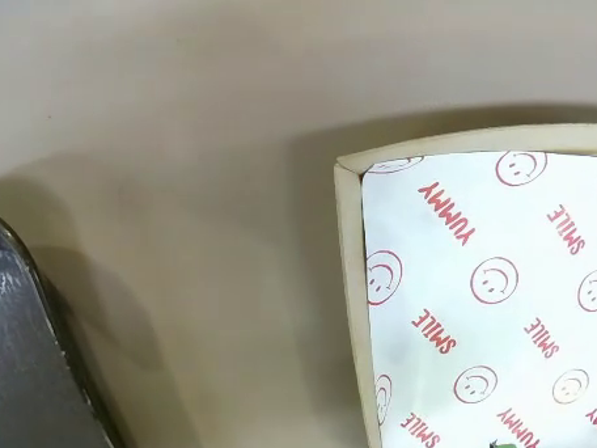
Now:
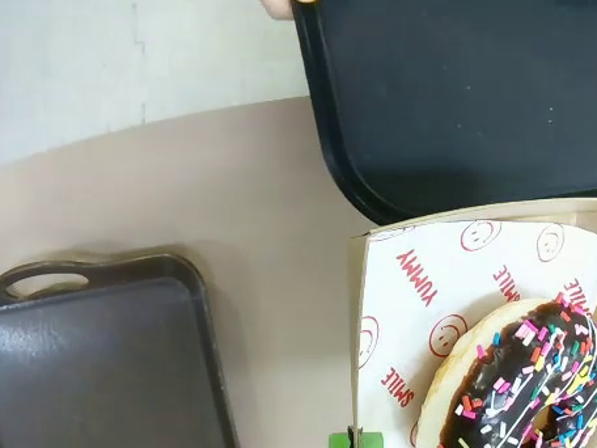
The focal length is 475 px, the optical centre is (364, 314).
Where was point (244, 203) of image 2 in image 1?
[124, 59]
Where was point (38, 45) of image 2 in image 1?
out of view
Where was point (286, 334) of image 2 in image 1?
[251, 350]
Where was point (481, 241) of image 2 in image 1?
moved
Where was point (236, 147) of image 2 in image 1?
out of view
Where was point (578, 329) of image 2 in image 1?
moved
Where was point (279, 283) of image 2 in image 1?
[223, 239]
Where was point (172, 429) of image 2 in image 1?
out of view
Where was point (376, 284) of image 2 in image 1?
moved
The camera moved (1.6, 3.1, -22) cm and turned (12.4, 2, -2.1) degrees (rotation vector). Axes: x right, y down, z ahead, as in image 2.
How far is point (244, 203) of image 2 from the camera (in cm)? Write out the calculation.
Match in image 1: (124, 59)
Lens distortion: too large to triangulate
Depth ≈ 35.2 cm
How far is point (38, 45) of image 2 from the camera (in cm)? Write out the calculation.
Match in image 1: out of view, so can't triangulate
Depth ≈ 43.7 cm
